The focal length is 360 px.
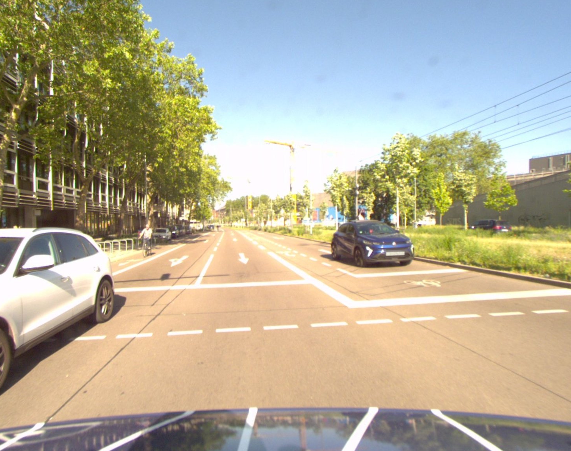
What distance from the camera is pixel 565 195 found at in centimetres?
4451

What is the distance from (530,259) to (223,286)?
9.67 metres

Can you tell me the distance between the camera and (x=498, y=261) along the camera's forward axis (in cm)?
1188

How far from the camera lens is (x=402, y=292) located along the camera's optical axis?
8.50 m

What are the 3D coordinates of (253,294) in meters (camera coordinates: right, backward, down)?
(-0.84, -8.69, 1.69)

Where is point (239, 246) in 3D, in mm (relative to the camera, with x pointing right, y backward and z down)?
(-3579, -25997, 1542)

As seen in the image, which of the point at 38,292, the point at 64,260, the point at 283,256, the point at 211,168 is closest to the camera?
the point at 38,292

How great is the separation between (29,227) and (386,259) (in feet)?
98.1

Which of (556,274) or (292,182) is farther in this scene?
(292,182)

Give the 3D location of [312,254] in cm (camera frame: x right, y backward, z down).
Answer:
(128, -1870, 148)

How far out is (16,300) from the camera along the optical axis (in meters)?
3.57

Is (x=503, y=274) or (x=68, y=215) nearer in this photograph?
(x=503, y=274)

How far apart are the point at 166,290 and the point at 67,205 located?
92.5 feet

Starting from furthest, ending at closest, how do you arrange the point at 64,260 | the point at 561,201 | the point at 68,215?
1. the point at 561,201
2. the point at 68,215
3. the point at 64,260

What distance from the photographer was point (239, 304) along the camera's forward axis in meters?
7.69

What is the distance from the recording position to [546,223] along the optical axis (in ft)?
155

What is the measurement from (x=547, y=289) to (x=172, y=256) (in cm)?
1682

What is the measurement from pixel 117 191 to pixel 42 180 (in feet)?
78.6

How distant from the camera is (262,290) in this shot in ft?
29.8

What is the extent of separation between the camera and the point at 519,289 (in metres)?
8.43

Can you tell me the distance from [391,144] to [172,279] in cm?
1369

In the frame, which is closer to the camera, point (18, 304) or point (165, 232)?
point (18, 304)

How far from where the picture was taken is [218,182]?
65.3m
